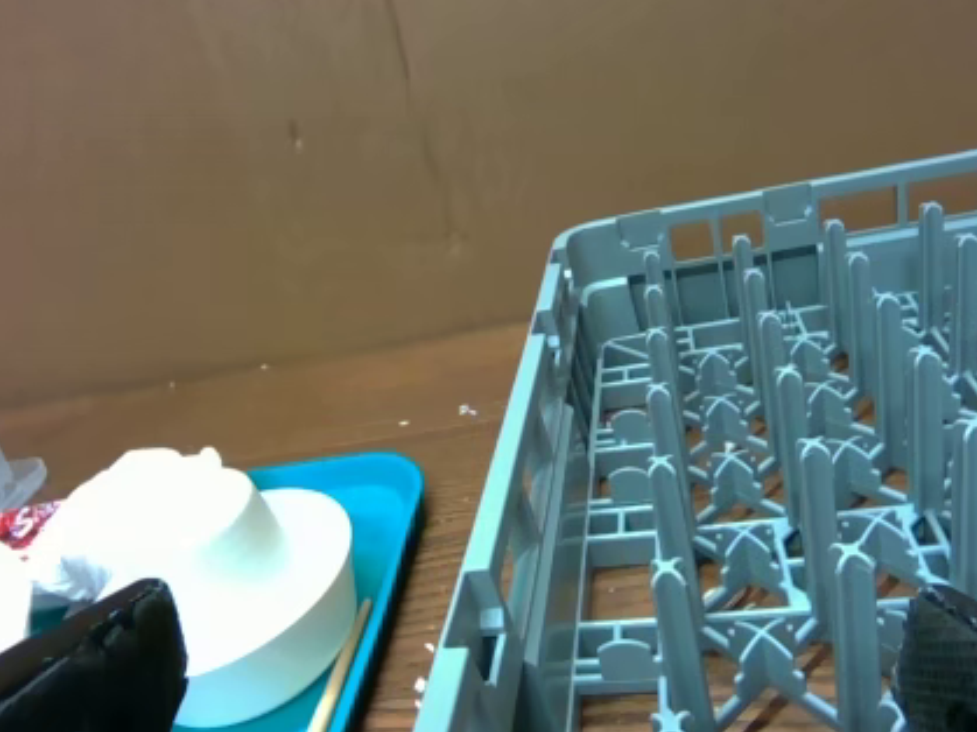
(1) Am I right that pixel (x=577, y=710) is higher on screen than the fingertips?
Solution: No.
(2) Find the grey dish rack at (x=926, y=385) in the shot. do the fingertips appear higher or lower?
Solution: Lower.
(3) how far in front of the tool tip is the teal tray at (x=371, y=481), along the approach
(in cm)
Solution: About 31.7 cm.
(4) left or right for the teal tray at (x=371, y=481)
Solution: Left.
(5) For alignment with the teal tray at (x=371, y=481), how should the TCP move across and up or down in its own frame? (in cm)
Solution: Left: 10.5 cm, down: 19.8 cm.
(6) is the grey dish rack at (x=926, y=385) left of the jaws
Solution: No.
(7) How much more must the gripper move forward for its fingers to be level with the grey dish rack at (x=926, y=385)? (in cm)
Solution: About 20.7 cm.
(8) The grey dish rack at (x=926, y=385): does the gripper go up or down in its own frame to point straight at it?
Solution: Down.
